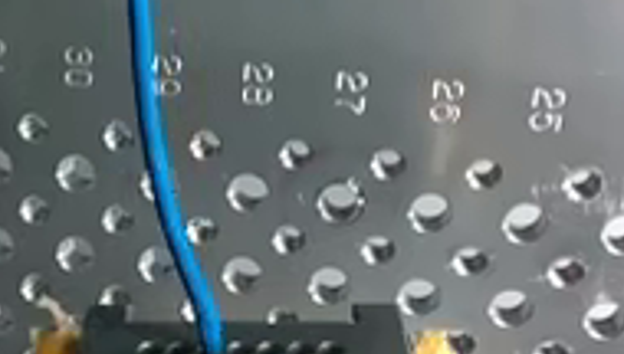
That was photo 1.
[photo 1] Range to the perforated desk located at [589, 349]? 8.8in
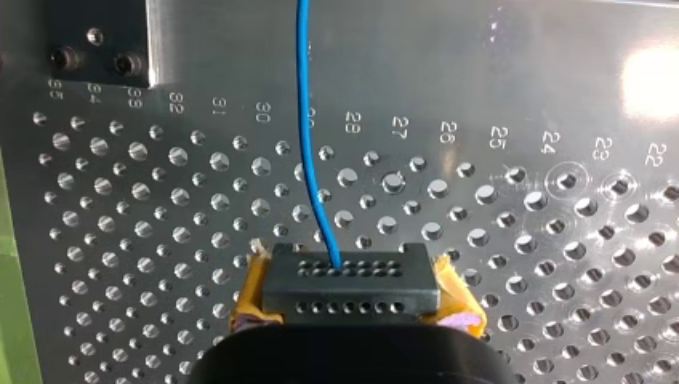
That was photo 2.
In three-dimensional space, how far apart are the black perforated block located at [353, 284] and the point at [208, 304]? 6.5in
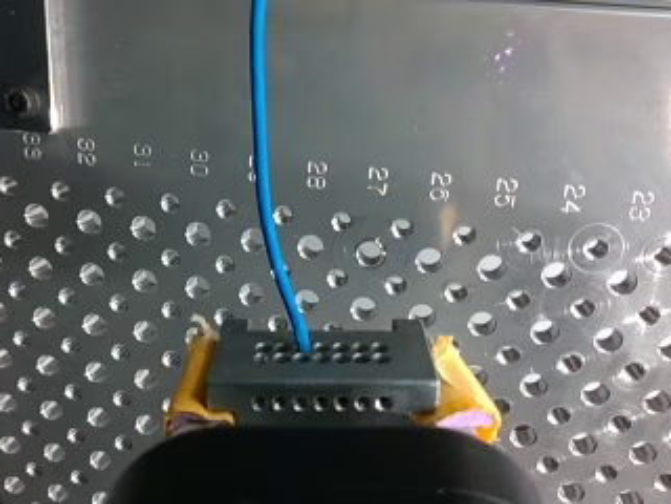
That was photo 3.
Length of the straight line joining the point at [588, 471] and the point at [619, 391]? 1.3in
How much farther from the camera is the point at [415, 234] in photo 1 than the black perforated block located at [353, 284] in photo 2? 4.5in
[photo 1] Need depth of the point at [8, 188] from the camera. 8.9in
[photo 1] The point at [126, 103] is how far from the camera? 8.5in
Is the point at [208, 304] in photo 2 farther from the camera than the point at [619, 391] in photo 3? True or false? true
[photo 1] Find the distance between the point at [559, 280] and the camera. 8.7in
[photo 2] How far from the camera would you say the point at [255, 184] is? 8.8in
